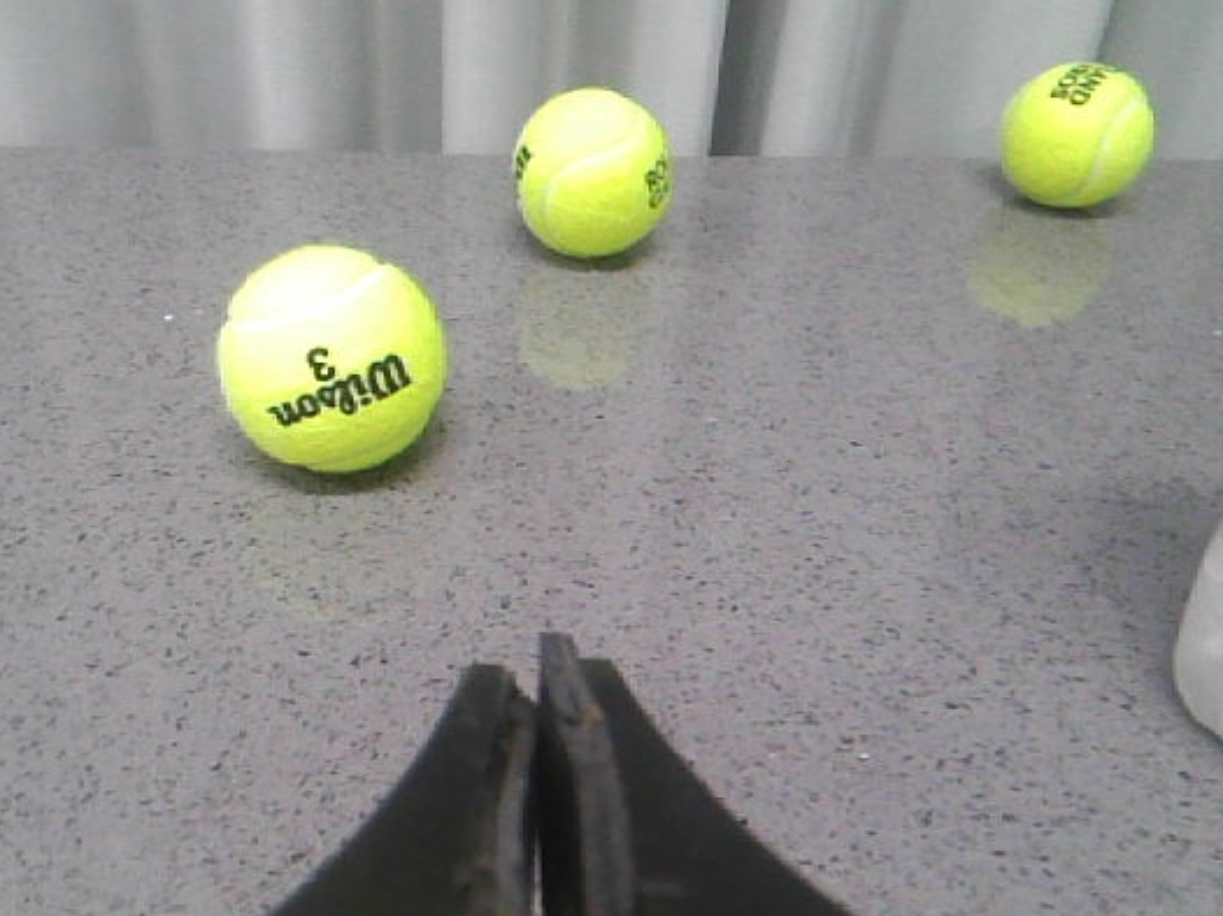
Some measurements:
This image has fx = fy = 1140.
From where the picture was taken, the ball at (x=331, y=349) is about 12.4 inches away.
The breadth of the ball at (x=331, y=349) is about 2.5 inches.
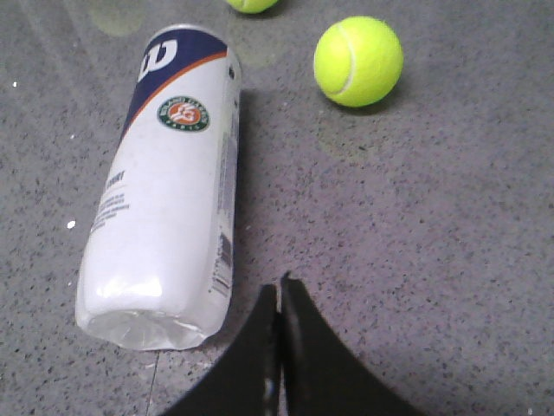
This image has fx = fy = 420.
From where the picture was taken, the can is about 6.9 inches away.
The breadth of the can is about 2.5 inches.
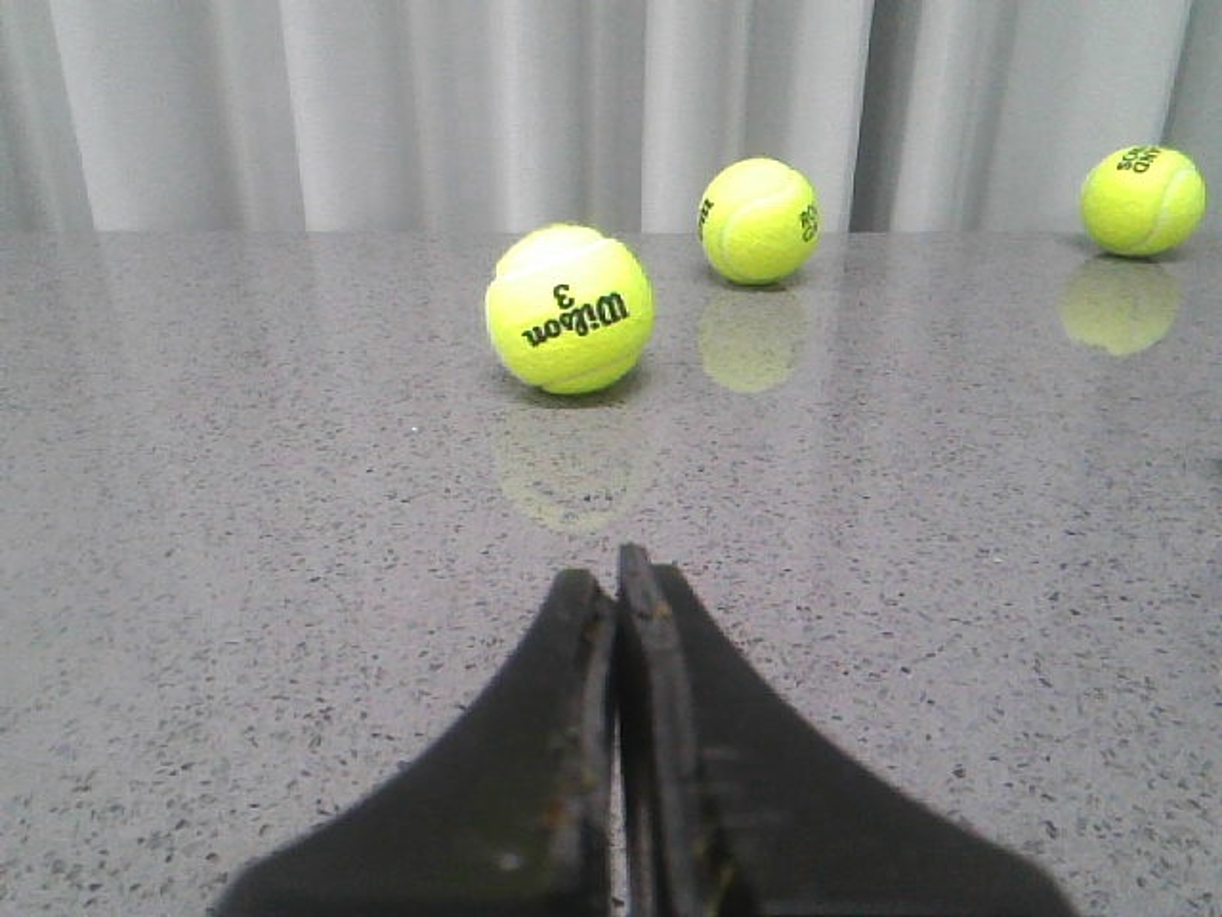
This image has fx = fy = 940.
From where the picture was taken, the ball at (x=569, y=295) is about 13.7 inches away.
